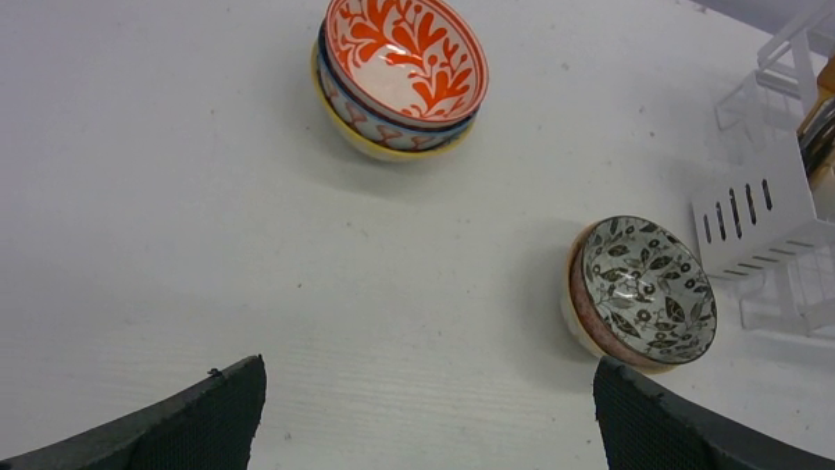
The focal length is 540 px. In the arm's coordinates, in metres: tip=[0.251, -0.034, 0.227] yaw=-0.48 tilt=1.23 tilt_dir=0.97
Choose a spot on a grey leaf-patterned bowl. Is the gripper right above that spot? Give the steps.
Grey leaf-patterned bowl: pixel (646, 285)
Where the gripper would land: (321, 459)
Offset right in the picture ≈ 0.240 m
Offset up in the picture ≈ 0.139 m
Picture right, in the arm's axes = (cos(yaw), sin(yaw)) = (cos(-0.48), sin(-0.48)) = (0.887, -0.462)
Picture up, in the arm's axes = (-sin(yaw), cos(yaw)) = (0.462, 0.887)
Move = offset right × picture right + offset up × picture up = 0.240 × (0.887, -0.462) + 0.139 × (0.462, 0.887) = (0.277, 0.012) m
Target = tip + move = (0.251, -0.034) + (0.277, 0.012) = (0.528, -0.022) m
Length of the move = √(0.277² + 0.012²) = 0.277 m
Lined up (within 0.02 m)? 0.277 ≥ 0.02, so no
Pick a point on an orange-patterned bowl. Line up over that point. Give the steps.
Orange-patterned bowl: pixel (403, 50)
Where the gripper would land: (321, 459)
Offset right in the picture ≈ 0.027 m
Offset up in the picture ≈ 0.289 m
Picture right, in the arm's axes = (cos(yaw), sin(yaw)) = (cos(-0.48), sin(-0.48)) = (0.887, -0.462)
Picture up, in the arm's axes = (-sin(yaw), cos(yaw)) = (0.462, 0.887)
Move = offset right × picture right + offset up × picture up = 0.027 × (0.887, -0.462) + 0.289 × (0.462, 0.887) = (0.157, 0.244) m
Target = tip + move = (0.251, -0.034) + (0.157, 0.244) = (0.408, 0.210) m
Length of the move = √(0.157² + 0.244²) = 0.290 m
Lined up before moving (within 0.02 m)? 0.290 ≥ 0.02, so no
